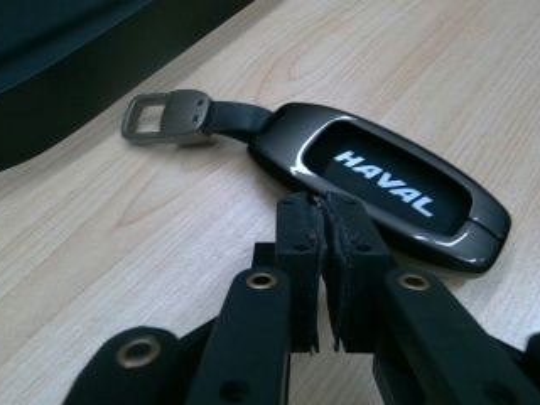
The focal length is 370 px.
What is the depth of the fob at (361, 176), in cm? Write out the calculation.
Real span ~ 13.7 cm
Edge pixels: (162, 95), (507, 237)
Span in the image = sqrt((507 - 162)**2 + (237 - 95)**2) = 373 px
Depth = focal length * real span / span in the image = 370 * 13.7 / 373 = 13.6 cm
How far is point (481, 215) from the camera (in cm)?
11.4
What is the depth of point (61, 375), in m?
0.11
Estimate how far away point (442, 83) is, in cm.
16.0
